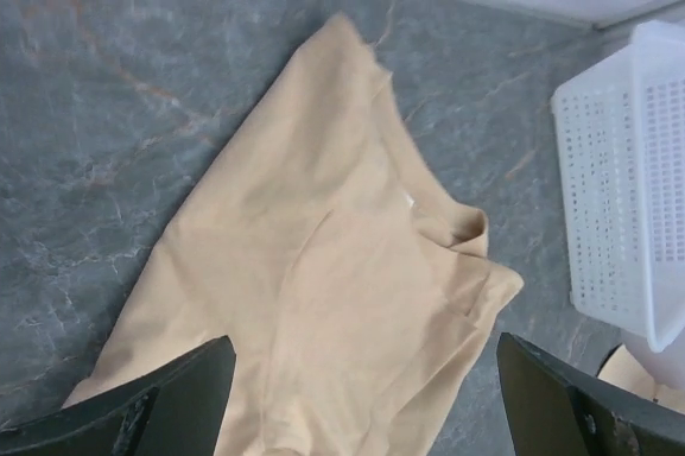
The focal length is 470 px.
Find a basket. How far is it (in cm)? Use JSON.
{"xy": [629, 118], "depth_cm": 46.1}
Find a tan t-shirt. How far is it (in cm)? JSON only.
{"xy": [318, 248], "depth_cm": 30.7}
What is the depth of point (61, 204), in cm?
21.9
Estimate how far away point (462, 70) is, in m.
0.425
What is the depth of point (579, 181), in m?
0.535
